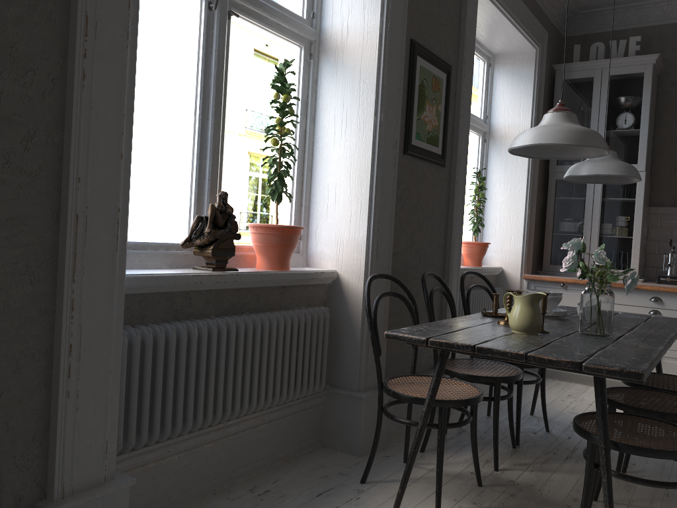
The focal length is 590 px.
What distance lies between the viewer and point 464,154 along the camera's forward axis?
12.4ft

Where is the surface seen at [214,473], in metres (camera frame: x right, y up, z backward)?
(-0.61, -0.90, -2.40)

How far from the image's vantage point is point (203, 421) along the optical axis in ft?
7.36

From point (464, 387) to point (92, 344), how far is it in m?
1.58

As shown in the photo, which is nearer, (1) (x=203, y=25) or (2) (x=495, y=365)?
(1) (x=203, y=25)

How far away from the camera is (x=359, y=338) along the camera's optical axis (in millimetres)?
2908

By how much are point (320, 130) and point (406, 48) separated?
642 mm

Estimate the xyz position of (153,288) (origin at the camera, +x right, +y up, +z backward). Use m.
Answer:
(-0.74, -0.12, -2.07)

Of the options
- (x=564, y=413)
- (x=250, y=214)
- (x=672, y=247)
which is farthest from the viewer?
(x=250, y=214)

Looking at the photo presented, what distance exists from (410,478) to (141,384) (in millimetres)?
1303

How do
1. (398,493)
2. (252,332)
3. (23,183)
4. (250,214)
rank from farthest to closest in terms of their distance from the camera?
(250,214)
(252,332)
(398,493)
(23,183)

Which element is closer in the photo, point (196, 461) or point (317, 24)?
point (196, 461)

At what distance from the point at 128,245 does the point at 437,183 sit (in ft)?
6.28

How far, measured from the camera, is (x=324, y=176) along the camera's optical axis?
3035 millimetres

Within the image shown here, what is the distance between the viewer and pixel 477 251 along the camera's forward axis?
471 centimetres

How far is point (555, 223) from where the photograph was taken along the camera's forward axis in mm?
5311

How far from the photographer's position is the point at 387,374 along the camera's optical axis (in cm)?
317

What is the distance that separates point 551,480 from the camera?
274cm

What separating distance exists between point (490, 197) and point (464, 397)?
120 inches

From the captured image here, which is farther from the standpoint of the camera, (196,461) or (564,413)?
(564,413)

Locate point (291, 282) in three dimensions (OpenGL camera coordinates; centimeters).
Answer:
(-33, -13, -271)

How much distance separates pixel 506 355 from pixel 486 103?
3.65 meters

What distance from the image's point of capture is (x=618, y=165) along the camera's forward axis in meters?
2.88
